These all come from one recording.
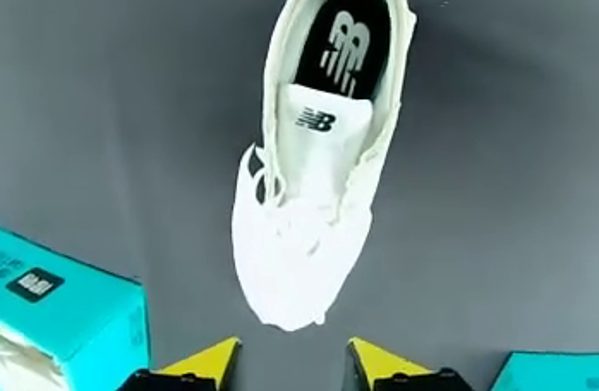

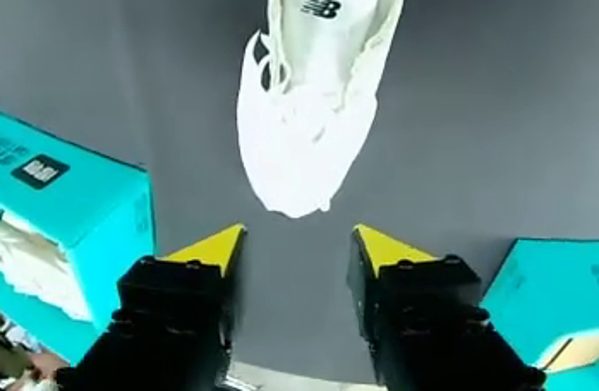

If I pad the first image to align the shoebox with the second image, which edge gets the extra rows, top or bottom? Bottom.
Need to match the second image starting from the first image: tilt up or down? Down.
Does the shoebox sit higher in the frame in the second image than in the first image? Yes.
